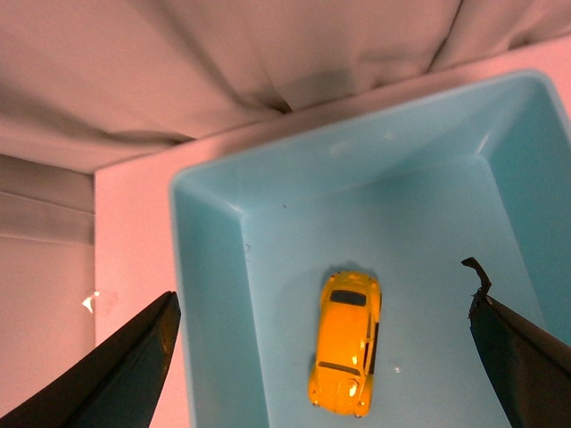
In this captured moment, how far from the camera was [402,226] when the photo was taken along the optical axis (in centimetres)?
28.6

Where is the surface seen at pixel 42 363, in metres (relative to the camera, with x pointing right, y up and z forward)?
(-0.219, -0.130, 0.318)

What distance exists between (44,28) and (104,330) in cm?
26.1

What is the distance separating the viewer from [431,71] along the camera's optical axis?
0.30 metres

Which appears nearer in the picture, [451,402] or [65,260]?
[451,402]

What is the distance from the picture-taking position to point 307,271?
298 millimetres

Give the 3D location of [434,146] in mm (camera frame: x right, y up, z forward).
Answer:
(111, 54, 262)

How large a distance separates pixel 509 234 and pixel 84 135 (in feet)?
1.18

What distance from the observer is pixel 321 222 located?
303 millimetres

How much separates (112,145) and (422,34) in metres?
0.28

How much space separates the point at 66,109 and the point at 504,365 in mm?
309

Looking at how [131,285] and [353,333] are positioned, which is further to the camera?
[131,285]

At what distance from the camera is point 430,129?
23.4cm

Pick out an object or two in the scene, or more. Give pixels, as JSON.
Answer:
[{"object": "teal bin", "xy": [213, 294]}]

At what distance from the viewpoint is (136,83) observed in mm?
249

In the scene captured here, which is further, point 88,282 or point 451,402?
point 88,282

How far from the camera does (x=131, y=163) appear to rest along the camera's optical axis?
36.2cm

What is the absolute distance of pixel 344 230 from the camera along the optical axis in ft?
0.97
